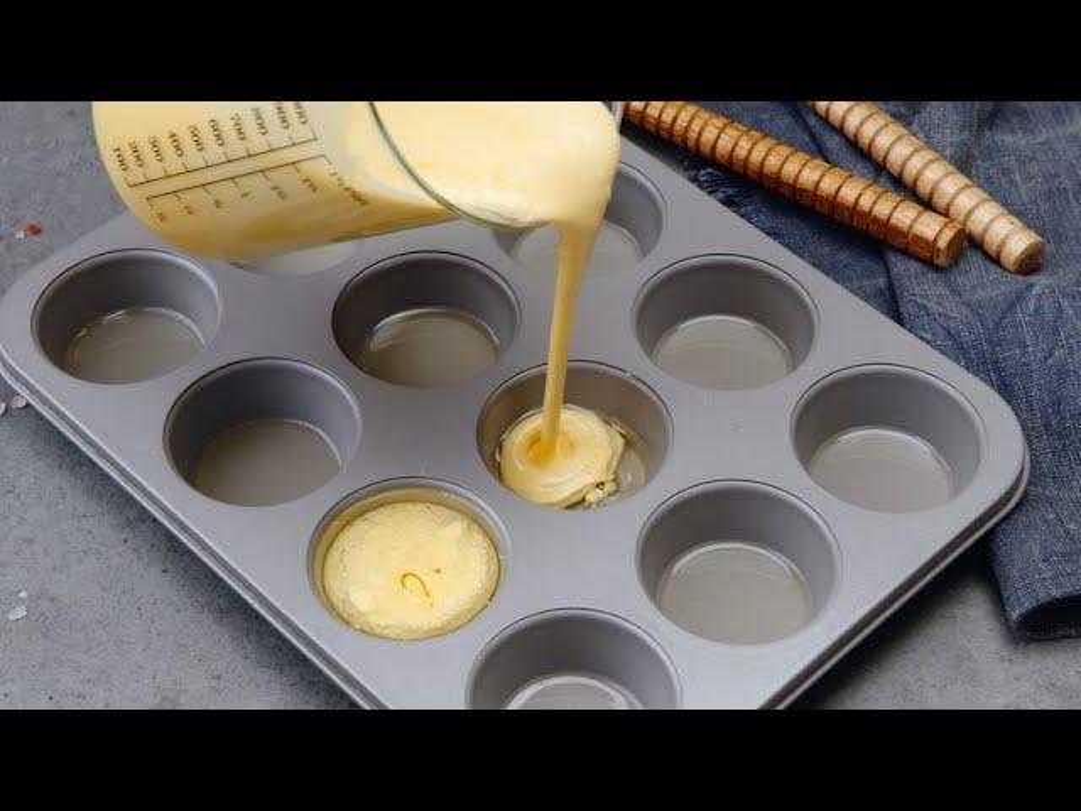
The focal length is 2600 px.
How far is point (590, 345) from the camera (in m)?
0.993
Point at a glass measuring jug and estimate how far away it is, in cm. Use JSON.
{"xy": [266, 173], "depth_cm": 89.3}
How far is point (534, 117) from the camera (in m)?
0.888
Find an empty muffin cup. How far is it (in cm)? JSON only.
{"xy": [573, 666], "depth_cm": 93.1}
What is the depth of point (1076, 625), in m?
0.951
